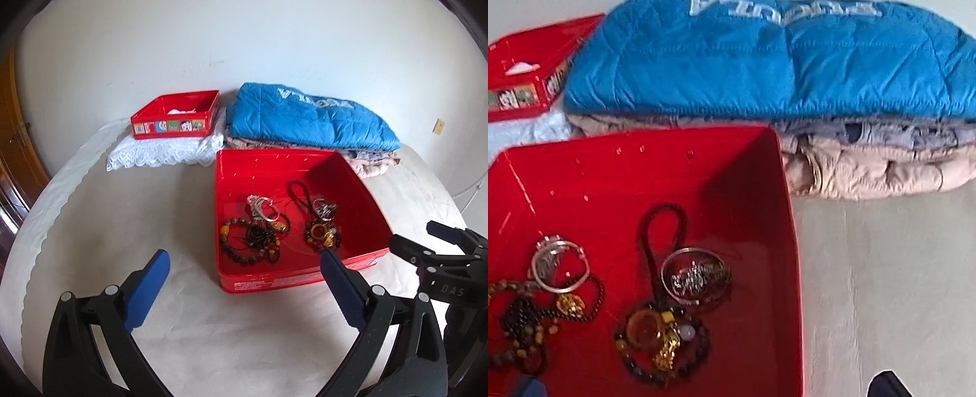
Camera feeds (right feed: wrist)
Input: The surface at [707, 328] and the surface at [722, 396]: distance?
Output: 4.8 cm
Input: What's the camera depth reading for the surface at [722, 396]?
Output: 21.8 cm
Input: Check whether the distance from the camera to the folded blue jacket at [785, 62] is below 26 cm.
Output: no
Input: Estimate how far from the lens the surface at [825, 373] is.
Output: 22.6 cm
Input: Quick one: depth of the surface at [857, 366]?
Output: 22.8 cm
Input: What is the distance between the camera and the surface at [743, 159]?
Output: 33.6 cm
